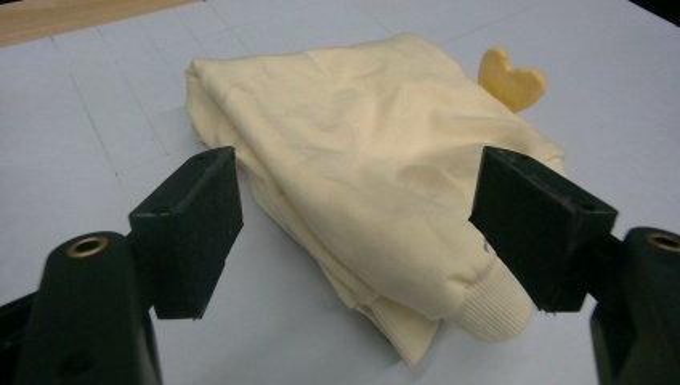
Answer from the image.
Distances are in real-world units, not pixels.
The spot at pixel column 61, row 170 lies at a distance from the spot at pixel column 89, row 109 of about 50 millimetres.
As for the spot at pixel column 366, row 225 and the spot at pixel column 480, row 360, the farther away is the spot at pixel column 480, row 360.
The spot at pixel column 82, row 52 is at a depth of 254 millimetres.
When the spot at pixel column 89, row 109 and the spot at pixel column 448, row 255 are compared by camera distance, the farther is the spot at pixel column 89, row 109.
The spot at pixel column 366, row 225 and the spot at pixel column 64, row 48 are 270 millimetres apart.
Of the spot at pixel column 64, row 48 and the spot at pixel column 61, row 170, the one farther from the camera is the spot at pixel column 64, row 48.
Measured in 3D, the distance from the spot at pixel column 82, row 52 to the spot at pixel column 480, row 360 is 327 millimetres.
